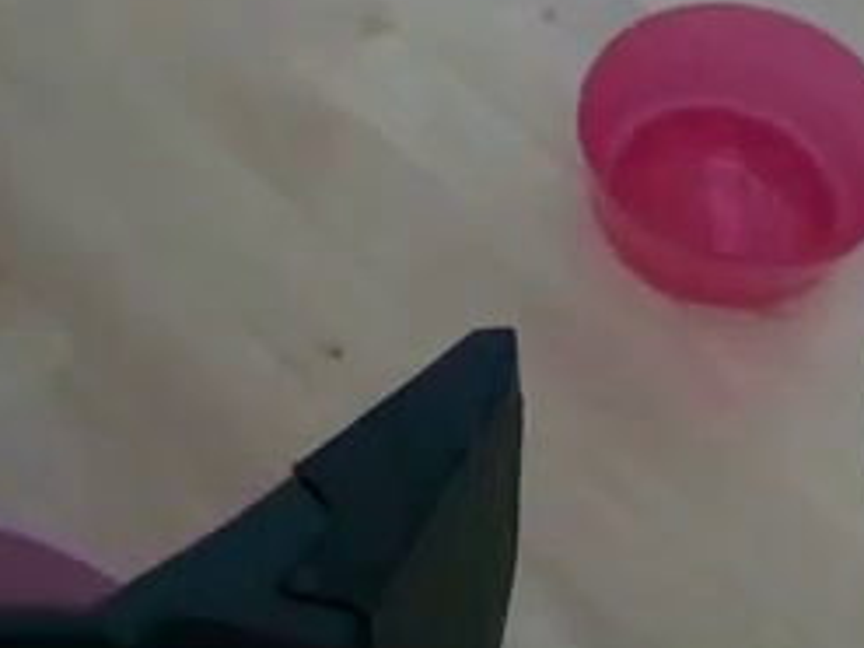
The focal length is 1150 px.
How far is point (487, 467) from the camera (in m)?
0.086
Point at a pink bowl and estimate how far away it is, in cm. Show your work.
Position in the image: (743, 141)
Edges: (623, 256), (836, 43)
Span in the image = sqrt((836 - 623)^2 + (256 - 43)^2) = 301 px
Real span ≈ 11.8 cm
Distance = focal length * real span / span in the image = 1150 * 11.8 / 301 = 45.1 cm
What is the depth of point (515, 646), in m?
0.341
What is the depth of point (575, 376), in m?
0.393
